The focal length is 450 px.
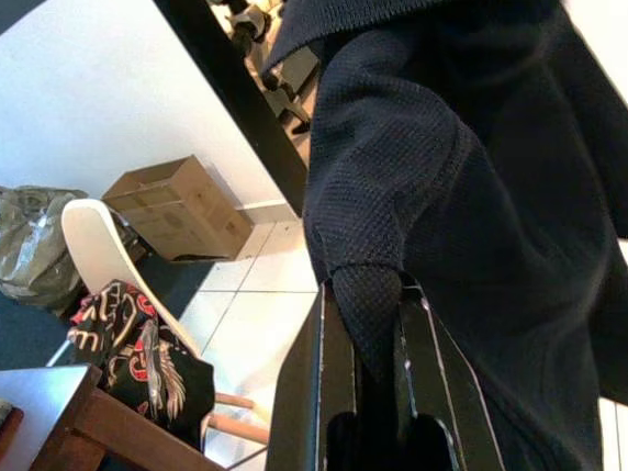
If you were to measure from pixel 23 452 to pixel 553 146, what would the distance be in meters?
0.506

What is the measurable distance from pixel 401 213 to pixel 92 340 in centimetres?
75.6

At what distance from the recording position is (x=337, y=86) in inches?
3.85

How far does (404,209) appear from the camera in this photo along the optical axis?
8.4 cm

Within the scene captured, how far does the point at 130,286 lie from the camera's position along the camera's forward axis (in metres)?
0.784

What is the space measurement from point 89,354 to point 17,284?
110.4 cm

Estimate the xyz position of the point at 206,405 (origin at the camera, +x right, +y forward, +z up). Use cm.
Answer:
(-16.7, 70.3, -26.6)

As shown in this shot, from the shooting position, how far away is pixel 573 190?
13.7 cm

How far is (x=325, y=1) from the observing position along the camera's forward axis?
0.324 feet

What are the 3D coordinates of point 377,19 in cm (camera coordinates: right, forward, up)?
(1.4, 9.7, 4.8)

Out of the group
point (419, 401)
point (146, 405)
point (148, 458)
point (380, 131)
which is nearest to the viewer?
point (419, 401)

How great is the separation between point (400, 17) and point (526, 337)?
0.092m

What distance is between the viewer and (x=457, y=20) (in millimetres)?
109

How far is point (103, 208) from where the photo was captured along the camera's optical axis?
0.722 metres

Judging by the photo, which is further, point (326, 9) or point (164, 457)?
point (164, 457)

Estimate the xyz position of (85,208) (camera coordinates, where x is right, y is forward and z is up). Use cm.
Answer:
(-38.4, 75.4, 4.6)

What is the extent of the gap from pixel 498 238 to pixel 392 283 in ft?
0.201

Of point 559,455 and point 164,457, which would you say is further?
point 164,457

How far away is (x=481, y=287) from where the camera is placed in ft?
0.371

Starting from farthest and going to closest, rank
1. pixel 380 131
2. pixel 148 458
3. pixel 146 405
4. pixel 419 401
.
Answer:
pixel 146 405 > pixel 148 458 > pixel 380 131 > pixel 419 401

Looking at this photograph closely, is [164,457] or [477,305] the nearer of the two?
[477,305]

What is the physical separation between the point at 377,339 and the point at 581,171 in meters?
0.102

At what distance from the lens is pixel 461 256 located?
0.112 metres
